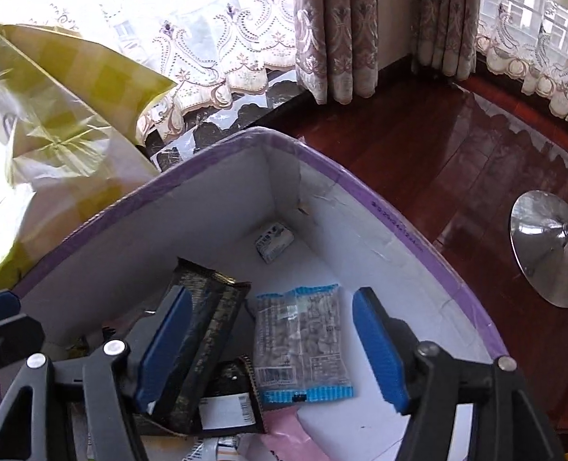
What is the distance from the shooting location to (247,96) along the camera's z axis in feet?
3.422

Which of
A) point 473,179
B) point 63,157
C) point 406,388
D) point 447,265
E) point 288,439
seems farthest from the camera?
point 473,179

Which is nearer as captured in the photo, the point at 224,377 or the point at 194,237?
the point at 224,377

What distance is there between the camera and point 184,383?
0.176m

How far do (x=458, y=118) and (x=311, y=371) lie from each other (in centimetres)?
133.1

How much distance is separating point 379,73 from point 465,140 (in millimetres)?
481

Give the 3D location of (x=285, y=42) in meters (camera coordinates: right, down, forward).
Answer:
(0.011, -0.698, 0.924)

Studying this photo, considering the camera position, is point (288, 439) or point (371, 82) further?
point (371, 82)

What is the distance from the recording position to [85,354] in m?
0.212

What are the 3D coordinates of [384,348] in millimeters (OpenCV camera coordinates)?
(32, 37, 82)

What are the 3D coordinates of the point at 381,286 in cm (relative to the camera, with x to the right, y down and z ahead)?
(6.9, 4.0, 19.8)

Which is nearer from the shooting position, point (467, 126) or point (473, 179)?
point (473, 179)

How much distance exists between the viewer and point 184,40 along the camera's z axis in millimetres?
724

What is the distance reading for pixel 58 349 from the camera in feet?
0.715

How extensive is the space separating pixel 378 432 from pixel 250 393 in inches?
4.21

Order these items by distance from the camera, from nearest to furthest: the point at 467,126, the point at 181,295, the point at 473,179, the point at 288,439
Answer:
the point at 181,295 → the point at 288,439 → the point at 473,179 → the point at 467,126

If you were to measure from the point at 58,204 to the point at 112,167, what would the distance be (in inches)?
2.76

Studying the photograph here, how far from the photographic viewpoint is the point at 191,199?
21.3 cm

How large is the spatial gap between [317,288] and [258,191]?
9.7 centimetres

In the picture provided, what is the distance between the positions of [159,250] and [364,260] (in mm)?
166

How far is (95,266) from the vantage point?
200 mm

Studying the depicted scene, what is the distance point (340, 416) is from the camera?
0.635 feet

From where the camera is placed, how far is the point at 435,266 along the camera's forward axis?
0.449 feet
